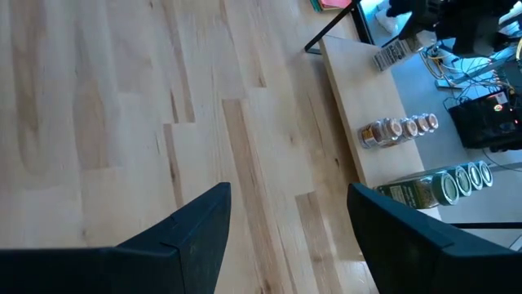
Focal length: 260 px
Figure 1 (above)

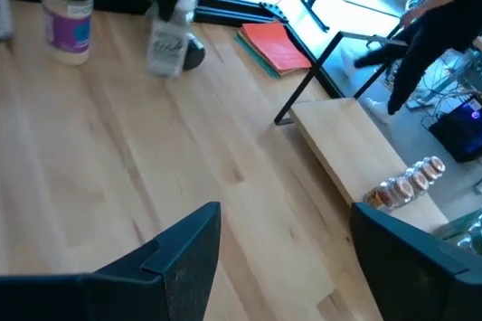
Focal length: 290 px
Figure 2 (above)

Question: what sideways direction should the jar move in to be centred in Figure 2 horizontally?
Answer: Right

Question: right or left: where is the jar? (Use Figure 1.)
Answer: Right

